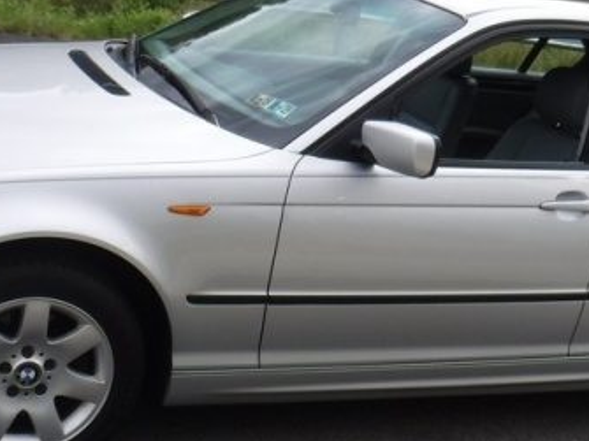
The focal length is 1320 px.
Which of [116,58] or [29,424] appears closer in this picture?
[29,424]

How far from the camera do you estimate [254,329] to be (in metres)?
4.15

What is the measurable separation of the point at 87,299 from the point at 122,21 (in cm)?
875

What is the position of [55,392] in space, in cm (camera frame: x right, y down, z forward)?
(-71, 51, 392)

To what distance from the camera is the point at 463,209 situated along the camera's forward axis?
4339 millimetres

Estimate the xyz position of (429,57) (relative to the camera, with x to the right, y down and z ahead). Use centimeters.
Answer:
(45, -55, 439)

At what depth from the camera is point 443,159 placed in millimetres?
4464

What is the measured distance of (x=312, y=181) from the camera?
4103 mm

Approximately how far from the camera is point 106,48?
524 cm

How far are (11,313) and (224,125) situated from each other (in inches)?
37.1

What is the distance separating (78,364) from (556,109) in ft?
6.74

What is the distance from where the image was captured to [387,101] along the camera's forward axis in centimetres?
430

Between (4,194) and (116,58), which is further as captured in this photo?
(116,58)

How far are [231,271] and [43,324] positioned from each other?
59 cm

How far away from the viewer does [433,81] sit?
4.51 metres

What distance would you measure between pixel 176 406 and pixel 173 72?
120cm

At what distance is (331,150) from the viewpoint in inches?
164

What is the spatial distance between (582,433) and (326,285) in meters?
1.47

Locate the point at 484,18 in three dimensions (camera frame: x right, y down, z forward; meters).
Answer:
(0.66, -0.70, 4.56)

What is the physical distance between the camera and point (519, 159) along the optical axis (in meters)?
4.71
